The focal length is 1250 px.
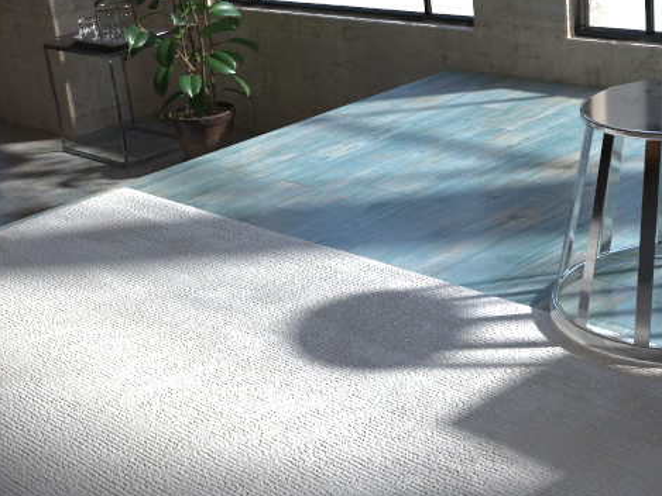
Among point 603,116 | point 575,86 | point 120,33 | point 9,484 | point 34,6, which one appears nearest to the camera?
point 9,484

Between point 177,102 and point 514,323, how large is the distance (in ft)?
14.0

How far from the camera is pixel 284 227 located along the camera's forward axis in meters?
3.66

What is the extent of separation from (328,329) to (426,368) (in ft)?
1.07

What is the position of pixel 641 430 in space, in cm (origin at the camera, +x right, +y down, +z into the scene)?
(59, 35, 239)

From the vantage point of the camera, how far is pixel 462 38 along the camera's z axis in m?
5.16

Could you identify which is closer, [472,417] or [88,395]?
[472,417]

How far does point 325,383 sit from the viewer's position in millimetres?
2695

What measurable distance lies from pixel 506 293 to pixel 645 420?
69 cm

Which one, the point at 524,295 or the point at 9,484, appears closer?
the point at 9,484

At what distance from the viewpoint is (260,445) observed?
8.13ft

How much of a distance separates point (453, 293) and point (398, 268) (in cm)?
23

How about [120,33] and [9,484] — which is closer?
[9,484]

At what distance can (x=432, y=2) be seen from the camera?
5308 mm

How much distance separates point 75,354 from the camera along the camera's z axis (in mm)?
2968

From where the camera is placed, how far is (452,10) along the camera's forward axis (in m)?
5.24

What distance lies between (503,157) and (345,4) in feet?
6.26

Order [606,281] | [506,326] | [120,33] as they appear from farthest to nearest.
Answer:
[120,33] → [606,281] → [506,326]

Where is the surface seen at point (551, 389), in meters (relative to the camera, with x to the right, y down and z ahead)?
(0.45, 0.29, 2.58)

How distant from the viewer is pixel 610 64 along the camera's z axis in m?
4.66

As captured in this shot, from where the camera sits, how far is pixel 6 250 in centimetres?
372

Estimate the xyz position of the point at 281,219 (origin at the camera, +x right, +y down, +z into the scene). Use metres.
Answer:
(-0.15, -0.09, 3.73)

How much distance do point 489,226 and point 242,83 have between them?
250cm
